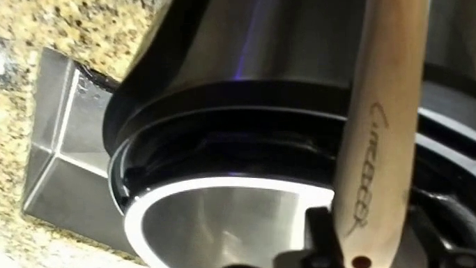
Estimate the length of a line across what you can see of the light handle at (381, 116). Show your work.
Real span ≈ 2.0 cm
Opposite edges: (349, 113), (416, 121)
Span in pixels = √((416 − 349)² + (121 − 113)²) = 67 px
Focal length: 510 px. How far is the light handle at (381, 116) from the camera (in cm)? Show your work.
Distance from the camera = focal length × real span / span in pixels = 510 × 2.0 / 67 = 15.2 cm
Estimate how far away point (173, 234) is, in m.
0.323
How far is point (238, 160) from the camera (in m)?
0.219
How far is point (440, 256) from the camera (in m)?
0.134
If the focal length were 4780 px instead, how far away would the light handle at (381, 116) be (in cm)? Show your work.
Distance from the camera = focal length × real span / span in pixels = 4780 × 2.0 / 67 = 142.7 cm
